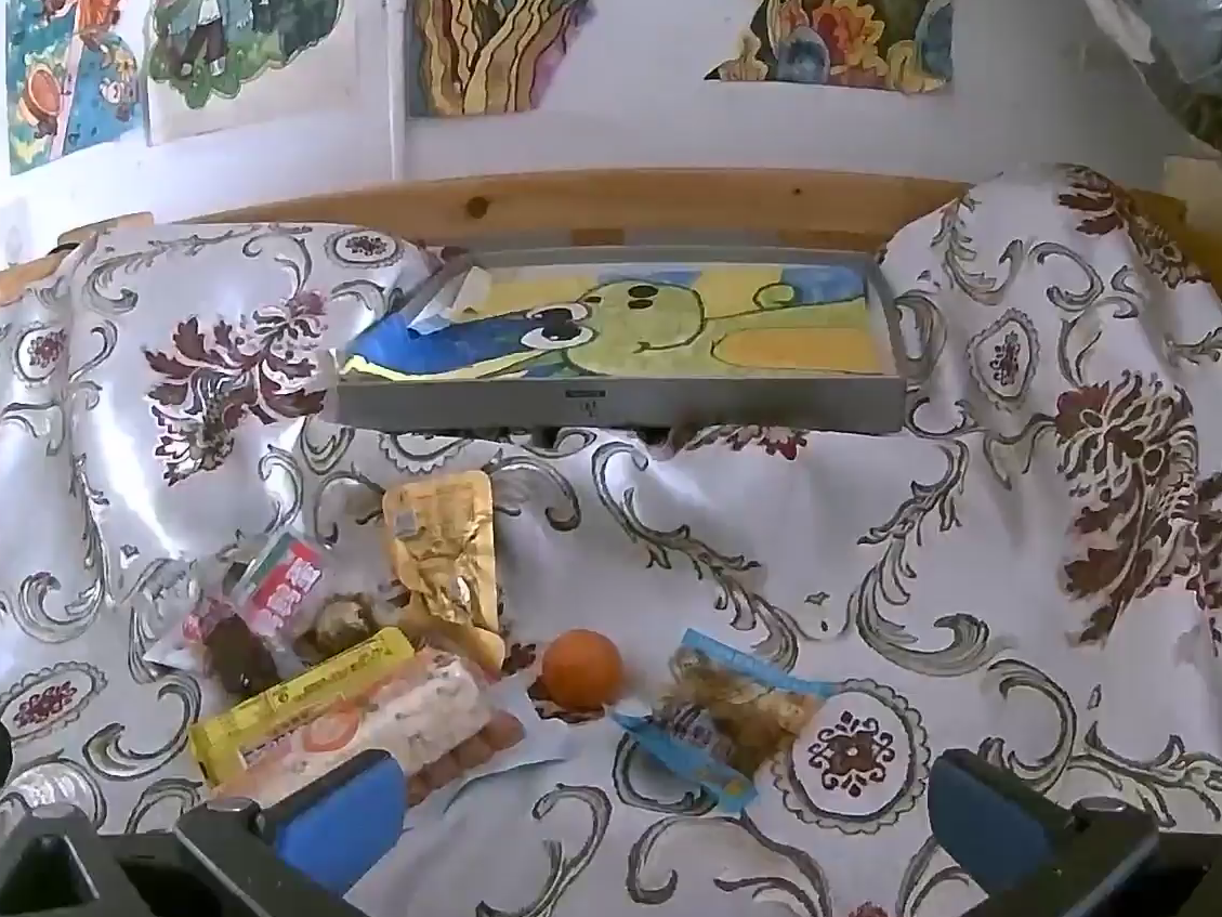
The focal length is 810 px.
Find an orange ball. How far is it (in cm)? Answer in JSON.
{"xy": [582, 667], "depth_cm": 34.2}
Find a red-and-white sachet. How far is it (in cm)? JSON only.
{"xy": [285, 589], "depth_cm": 37.1}
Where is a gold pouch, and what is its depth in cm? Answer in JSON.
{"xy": [443, 551], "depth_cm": 38.7}
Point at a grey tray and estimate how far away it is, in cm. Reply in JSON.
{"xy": [625, 405], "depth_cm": 45.0}
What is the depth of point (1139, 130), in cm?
64.4
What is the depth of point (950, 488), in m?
0.404
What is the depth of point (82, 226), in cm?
63.3
